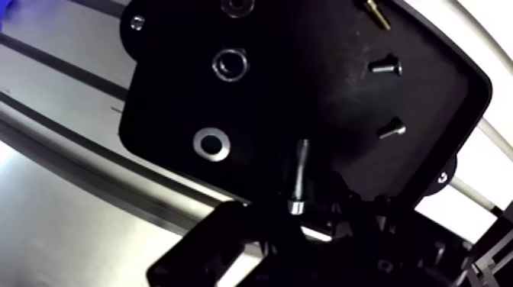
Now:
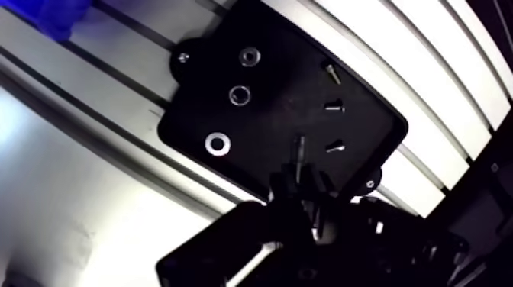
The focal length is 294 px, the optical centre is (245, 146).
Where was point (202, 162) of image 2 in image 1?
[190, 175]
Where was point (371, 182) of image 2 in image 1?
[443, 174]
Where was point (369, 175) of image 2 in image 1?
[443, 167]
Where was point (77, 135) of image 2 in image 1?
[35, 153]
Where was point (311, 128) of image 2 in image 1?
[352, 104]
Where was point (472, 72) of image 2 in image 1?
out of view
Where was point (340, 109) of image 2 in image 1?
[394, 69]
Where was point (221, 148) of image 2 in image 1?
[217, 150]
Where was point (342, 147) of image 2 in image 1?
[402, 129]
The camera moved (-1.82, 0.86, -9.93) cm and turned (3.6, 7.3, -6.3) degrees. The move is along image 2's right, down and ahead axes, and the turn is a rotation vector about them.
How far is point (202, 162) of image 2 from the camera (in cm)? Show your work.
In image 1: (190, 175)
Lens distortion: small
With the camera's turn undone = (190, 175) rotated by (-3.6, -7.3, 6.3) degrees = (145, 186)
Disparity in x = 145 - 202 = -57 px
Pixels from centre = 145 - 245 = -100 px
Depth = (focal length · move right - pixels from centre · move ahead) / disparity = (294 · (-1.82) - (-100) · (-9.93)) / (-57) = (-535.08 - 993) / (-57) = -1528.08 / (-57) = 26.8 cm
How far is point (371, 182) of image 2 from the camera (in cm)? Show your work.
In image 1: (443, 174)
Lens distortion: too large to triangulate
Depth by eye ≈ 28.6 cm
